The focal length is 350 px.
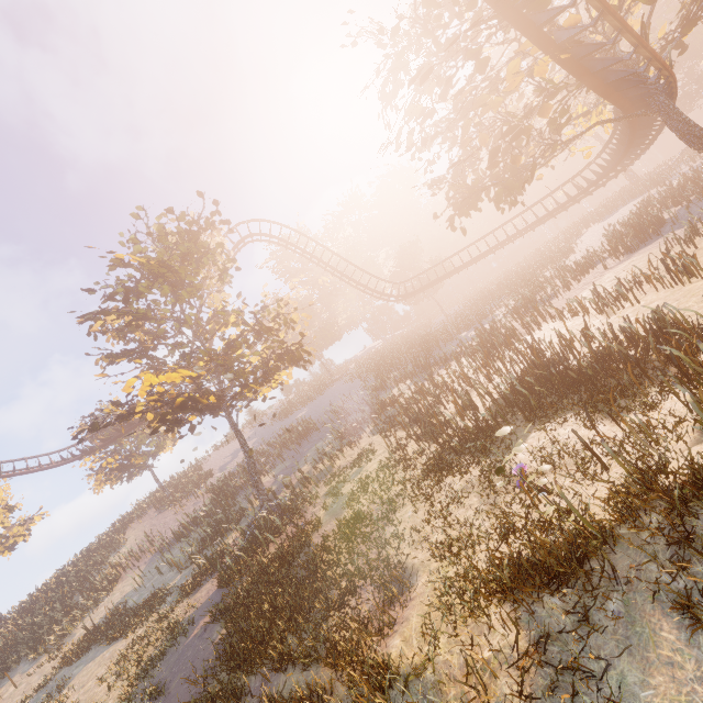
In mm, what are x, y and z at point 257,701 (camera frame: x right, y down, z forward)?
(-2001, 7453, 7488)

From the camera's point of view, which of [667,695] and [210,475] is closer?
[667,695]

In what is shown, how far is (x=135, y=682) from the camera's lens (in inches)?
448

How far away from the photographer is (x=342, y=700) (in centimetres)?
636

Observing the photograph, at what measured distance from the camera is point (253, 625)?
9969 millimetres

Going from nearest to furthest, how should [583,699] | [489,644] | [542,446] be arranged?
1. [583,699]
2. [489,644]
3. [542,446]

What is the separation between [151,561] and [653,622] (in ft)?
94.6

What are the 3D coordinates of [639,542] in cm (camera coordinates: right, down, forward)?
(424, 280, 516)

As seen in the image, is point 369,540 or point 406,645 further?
point 369,540

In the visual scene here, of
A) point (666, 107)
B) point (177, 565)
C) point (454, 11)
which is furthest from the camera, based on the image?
point (177, 565)

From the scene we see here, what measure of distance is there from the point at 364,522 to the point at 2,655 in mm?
31049

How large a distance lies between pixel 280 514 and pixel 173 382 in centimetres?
807

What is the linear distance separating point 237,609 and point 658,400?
13.9 metres

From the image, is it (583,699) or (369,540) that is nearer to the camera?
(583,699)

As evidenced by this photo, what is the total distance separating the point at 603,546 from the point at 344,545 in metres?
7.99

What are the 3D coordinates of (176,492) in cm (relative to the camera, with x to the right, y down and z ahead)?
(-1855, 1495, 3722)

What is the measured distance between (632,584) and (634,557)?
38 cm

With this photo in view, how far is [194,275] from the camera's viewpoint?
1738cm

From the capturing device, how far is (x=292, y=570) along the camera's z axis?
39.3 feet

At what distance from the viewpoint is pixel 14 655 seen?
21.7 m

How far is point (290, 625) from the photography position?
8.84 meters

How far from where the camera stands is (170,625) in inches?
519

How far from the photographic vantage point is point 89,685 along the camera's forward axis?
544 inches
